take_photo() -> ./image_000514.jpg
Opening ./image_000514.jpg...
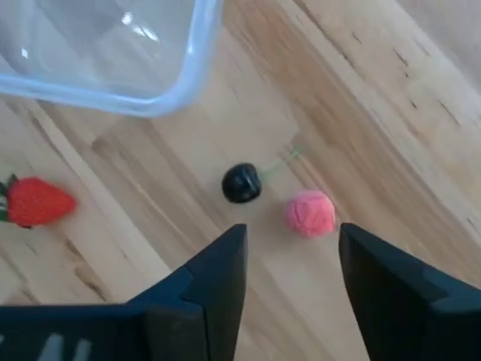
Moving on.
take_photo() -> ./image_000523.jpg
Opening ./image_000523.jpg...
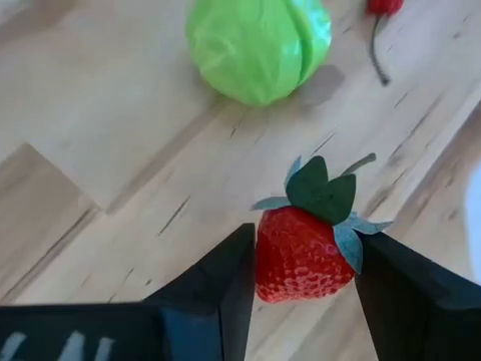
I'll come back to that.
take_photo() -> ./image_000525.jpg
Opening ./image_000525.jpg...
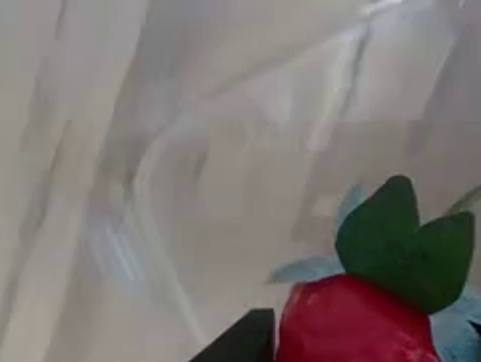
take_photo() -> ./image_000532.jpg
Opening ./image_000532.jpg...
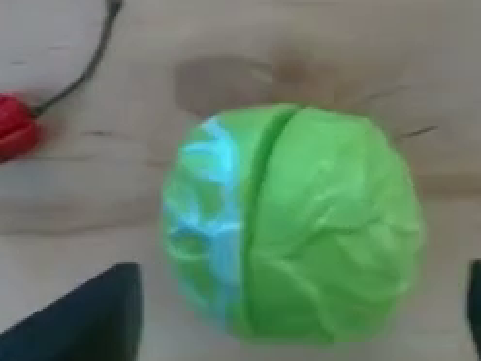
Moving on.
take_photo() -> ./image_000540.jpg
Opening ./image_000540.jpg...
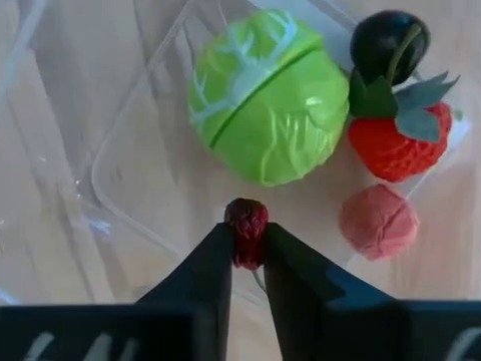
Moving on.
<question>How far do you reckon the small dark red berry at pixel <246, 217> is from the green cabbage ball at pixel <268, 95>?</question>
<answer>3.7cm</answer>
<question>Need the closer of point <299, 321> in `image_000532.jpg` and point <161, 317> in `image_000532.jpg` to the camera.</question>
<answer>I'd say point <299, 321> in `image_000532.jpg`.</answer>
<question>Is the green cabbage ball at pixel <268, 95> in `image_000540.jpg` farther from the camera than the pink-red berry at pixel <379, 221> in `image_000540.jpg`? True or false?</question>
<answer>false</answer>
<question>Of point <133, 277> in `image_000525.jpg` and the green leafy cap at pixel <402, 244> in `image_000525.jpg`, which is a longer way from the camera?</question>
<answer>Point <133, 277> in `image_000525.jpg` is further away.</answer>
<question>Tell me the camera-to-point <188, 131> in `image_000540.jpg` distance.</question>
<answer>Somewhere near 14.2cm.</answer>
